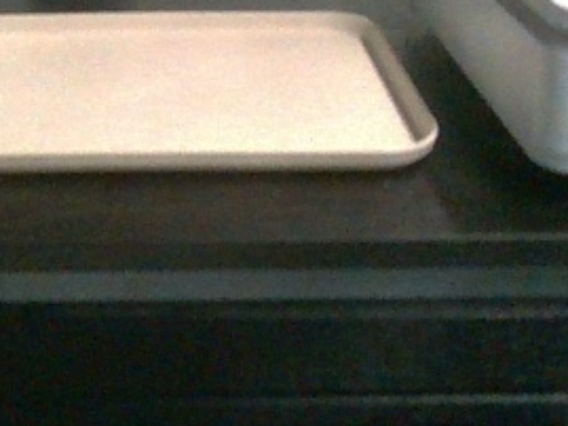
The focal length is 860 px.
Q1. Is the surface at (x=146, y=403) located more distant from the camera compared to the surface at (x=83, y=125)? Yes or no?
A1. no

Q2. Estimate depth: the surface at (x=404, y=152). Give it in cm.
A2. approx. 40.6 centimetres

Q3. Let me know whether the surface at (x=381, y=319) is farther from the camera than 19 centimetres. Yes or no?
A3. yes

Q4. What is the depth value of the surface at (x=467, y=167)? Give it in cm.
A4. approx. 41.8 centimetres

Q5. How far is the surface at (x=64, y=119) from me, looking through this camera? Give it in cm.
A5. approx. 45.8 centimetres

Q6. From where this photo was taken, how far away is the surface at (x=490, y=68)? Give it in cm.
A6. approx. 43.9 centimetres

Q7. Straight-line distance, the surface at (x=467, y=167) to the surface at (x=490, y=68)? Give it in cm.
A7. approx. 5.8 centimetres

